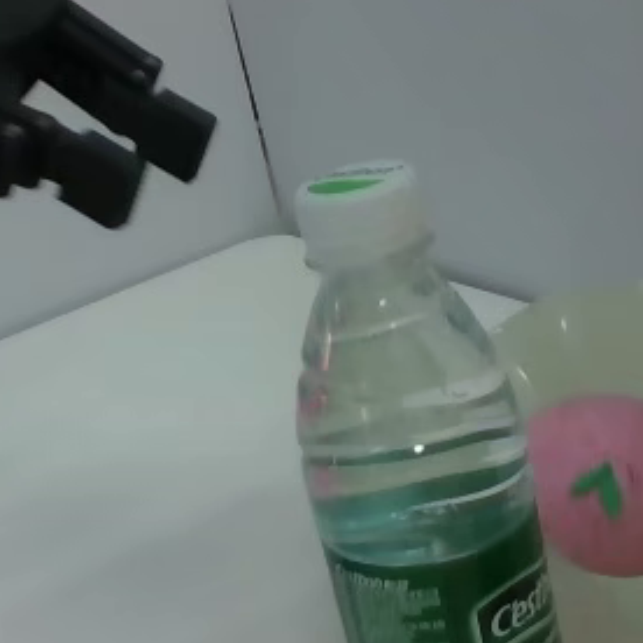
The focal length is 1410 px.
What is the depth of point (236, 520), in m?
0.592
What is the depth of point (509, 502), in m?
0.365
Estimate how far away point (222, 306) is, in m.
0.843
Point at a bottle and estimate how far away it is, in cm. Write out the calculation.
Position in the image: (408, 415)
Edge pixels: (314, 504), (527, 467)
Apparent span = sqrt((527 - 314)^2 + (504 - 467)^2) = 216 px
Real span ≈ 5.6 cm
Depth = focal length * real span / apparent span = 1410 * 5.6 / 216 = 36.6 cm
